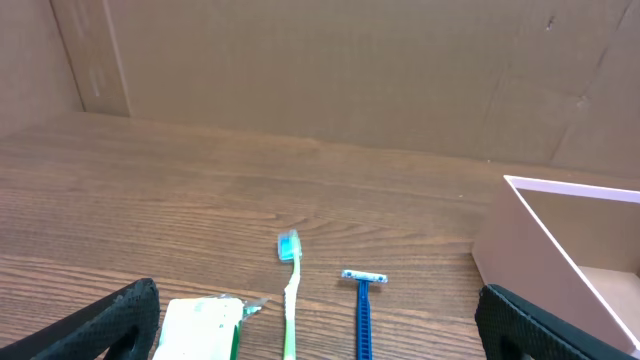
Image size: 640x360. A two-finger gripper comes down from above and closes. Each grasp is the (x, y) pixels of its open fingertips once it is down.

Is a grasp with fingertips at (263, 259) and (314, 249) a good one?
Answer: Yes

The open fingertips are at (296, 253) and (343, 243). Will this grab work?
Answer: No

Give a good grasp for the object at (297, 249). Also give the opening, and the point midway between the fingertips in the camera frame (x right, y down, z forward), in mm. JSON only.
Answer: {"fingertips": [[268, 256], [311, 253]], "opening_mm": 45, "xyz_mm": [-32, 77, 344]}

